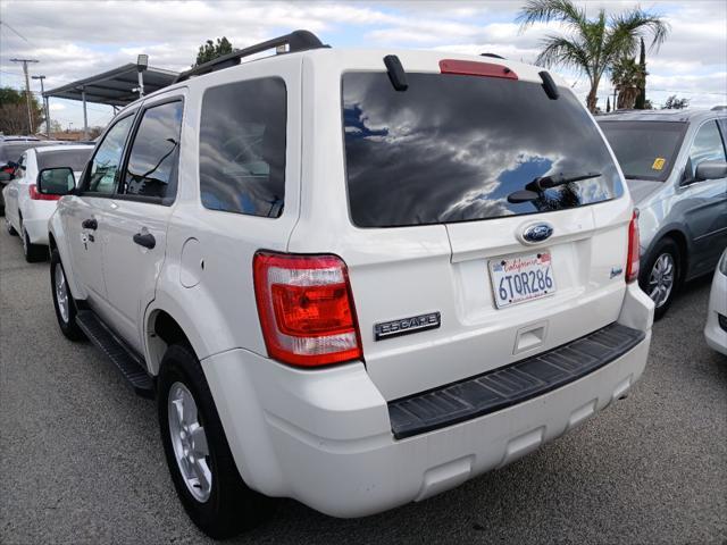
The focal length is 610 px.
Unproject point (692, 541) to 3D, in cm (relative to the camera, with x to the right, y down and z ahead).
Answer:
(137, 112, 256)

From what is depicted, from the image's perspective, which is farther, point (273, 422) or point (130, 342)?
point (130, 342)

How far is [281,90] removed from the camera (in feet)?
7.23

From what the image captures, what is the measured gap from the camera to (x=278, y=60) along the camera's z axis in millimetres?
2254

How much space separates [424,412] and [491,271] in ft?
1.93

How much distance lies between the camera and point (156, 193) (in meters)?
2.97

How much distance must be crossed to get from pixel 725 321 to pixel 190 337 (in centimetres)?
352

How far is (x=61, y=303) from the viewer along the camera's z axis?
5223mm

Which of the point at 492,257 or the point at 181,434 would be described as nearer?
the point at 492,257

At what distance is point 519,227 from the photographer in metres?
2.33

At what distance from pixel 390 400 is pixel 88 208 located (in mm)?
2734

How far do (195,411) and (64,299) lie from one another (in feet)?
10.4

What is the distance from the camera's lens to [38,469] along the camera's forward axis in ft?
10.3

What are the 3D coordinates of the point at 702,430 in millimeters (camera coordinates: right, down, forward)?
(1924, 899, 3479)

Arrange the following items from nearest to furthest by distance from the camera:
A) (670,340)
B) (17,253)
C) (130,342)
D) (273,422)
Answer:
1. (273,422)
2. (130,342)
3. (670,340)
4. (17,253)

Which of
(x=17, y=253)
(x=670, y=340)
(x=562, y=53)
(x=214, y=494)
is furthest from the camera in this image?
(x=562, y=53)

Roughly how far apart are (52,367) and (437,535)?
132 inches

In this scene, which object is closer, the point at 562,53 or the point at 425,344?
the point at 425,344

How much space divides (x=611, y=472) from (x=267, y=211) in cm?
220

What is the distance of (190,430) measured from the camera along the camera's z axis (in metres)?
2.64

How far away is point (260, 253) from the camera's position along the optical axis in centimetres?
204

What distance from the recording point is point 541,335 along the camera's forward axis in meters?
2.47

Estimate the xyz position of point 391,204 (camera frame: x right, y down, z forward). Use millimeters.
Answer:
(95, -230, 2082)
